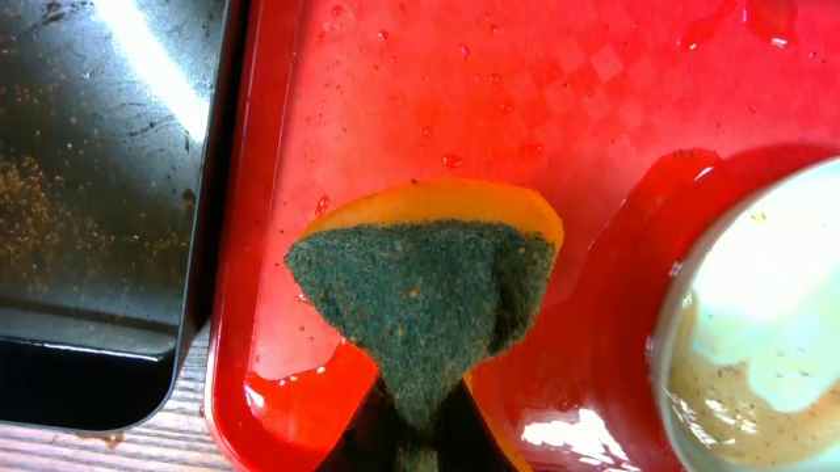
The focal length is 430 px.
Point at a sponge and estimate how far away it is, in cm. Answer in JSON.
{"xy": [421, 264], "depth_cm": 7.3}
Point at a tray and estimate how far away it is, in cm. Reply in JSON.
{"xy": [637, 106], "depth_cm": 18.7}
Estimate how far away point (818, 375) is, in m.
0.229
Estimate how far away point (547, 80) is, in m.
0.180
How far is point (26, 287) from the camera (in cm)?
16.8
